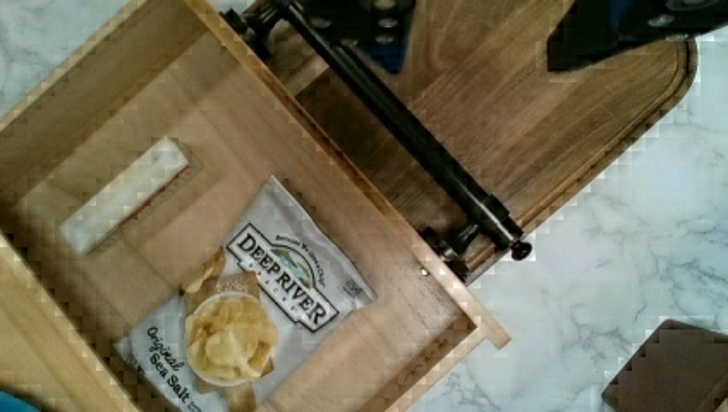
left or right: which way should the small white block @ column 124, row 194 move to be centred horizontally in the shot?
right
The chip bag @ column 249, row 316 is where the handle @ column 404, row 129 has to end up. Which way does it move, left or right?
left
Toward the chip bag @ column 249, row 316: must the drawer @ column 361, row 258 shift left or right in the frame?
left
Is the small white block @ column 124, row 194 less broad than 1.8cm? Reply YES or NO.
NO
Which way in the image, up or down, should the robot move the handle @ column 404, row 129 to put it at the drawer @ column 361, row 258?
down
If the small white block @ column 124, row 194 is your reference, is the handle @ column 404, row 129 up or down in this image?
up
